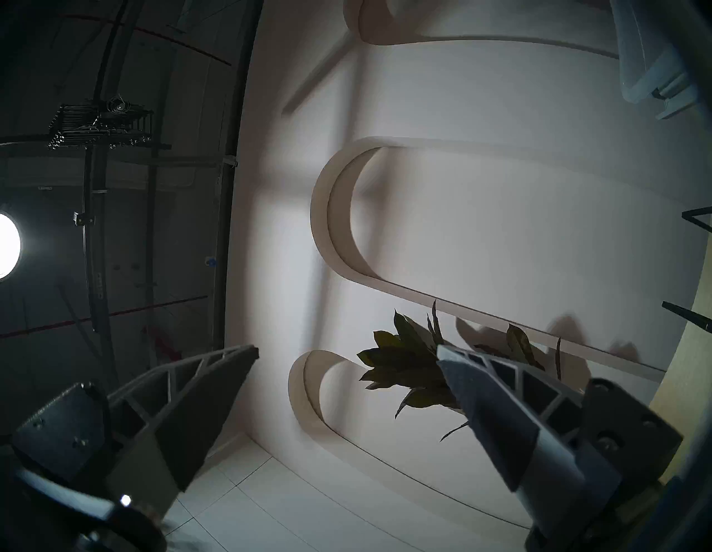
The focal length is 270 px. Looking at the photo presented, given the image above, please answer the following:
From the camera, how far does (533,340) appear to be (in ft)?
3.69

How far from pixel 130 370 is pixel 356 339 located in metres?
3.67

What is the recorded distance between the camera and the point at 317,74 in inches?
59.91

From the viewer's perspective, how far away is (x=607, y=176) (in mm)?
960

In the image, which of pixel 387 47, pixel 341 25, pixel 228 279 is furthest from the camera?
pixel 228 279

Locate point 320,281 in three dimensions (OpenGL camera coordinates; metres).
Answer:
(-0.186, -0.046, -1.685)

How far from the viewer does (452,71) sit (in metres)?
1.13

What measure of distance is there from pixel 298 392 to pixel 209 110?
3763 mm

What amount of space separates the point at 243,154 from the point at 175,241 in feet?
7.45

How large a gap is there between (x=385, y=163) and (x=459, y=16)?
0.94 metres

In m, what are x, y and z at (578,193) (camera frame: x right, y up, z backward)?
(1.045, 0.371, -1.081)

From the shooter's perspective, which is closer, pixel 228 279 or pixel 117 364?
pixel 228 279

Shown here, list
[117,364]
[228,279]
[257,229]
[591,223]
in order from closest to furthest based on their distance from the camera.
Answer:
[591,223], [257,229], [228,279], [117,364]

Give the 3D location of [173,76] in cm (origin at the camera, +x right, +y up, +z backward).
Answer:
(-221.3, 248.4, -283.7)

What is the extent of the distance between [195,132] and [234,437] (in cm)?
370.1

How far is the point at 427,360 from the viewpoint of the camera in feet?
3.79

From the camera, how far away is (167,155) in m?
3.09

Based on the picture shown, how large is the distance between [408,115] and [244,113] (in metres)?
1.30

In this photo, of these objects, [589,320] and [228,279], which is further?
[228,279]

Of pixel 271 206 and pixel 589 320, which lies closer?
pixel 589 320

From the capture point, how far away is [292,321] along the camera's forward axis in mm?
1859

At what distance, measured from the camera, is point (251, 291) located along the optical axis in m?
2.05

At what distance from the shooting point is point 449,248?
1442 millimetres
